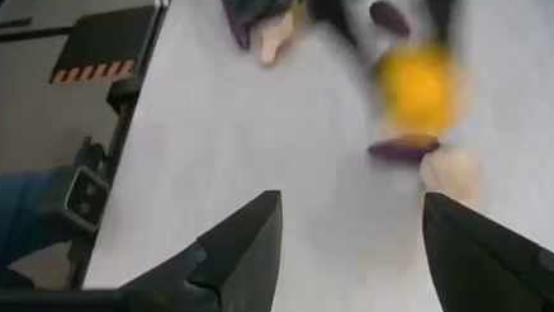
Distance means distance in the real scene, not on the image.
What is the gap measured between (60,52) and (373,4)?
206.5cm

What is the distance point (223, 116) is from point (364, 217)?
0.18m

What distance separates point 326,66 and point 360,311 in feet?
0.83

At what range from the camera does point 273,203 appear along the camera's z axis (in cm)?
9.7

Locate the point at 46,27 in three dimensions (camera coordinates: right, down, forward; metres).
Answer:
(-1.212, -0.683, 2.276)

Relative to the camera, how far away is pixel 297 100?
1.377 ft

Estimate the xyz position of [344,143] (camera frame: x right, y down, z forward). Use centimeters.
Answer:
(6.3, -1.1, 37.7)

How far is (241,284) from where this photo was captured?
0.224 ft

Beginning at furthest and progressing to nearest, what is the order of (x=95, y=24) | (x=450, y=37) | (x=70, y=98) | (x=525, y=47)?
(x=95, y=24), (x=70, y=98), (x=525, y=47), (x=450, y=37)

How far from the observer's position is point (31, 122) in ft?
6.07

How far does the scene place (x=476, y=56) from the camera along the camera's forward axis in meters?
0.41

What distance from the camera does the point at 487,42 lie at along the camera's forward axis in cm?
41.3

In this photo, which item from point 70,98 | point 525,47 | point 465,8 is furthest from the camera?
point 70,98

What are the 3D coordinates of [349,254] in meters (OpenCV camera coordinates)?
(0.056, 0.076, 0.318)

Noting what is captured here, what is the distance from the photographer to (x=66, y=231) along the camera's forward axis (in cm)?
36.0

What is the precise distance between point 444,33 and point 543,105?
197 millimetres

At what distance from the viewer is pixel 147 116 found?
446 mm

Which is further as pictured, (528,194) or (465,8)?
(465,8)

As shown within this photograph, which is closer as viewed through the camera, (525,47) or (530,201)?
(530,201)

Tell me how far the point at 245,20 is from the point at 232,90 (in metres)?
0.09

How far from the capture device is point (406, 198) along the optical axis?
33.4cm

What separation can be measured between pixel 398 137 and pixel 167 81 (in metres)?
0.26

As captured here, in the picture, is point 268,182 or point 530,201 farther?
point 268,182
